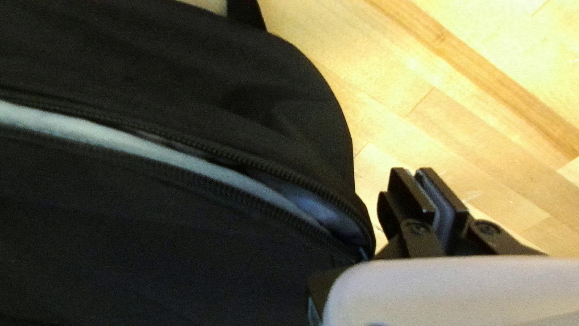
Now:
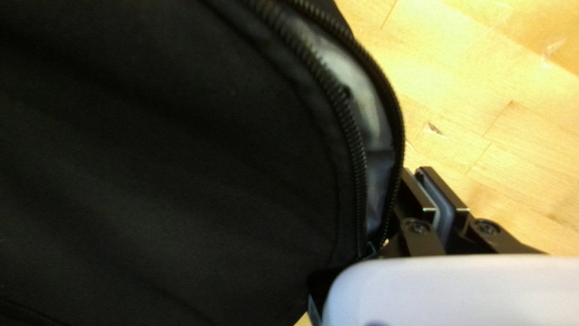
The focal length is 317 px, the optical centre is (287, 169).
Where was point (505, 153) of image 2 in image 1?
hidden
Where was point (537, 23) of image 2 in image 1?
[464, 180]
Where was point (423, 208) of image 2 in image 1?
on the gripper
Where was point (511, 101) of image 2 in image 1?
hidden
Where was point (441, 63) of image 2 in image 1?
hidden
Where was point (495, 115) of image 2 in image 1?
hidden
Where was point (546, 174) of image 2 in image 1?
hidden
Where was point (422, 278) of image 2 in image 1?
on the gripper
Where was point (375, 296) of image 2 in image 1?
on the gripper
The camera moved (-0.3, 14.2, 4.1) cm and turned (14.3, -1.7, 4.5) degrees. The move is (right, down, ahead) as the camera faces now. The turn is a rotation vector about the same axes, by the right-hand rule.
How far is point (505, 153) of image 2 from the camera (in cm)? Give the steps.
Match in image 1: hidden, so can't triangulate
Depth ≈ 21.5 cm
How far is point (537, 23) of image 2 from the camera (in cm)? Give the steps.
Match in image 1: (464, 180)
Lens distortion: small
Corrected for the turn = (464, 180) rotated by (-14.3, 1.7, -4.5) degrees = (487, 247)
Shift in y = 247 - 23 = 224 px
Pixels from centre = 247 - 169 = 78 px
Depth = (focal length * move down - pixels from centre * move ahead) / shift = (317 * 14.2 - 78 * 4.1) / 224 = (4501.4 - 319.8) / 224 = 4181.6 / 224 = 18.7 cm
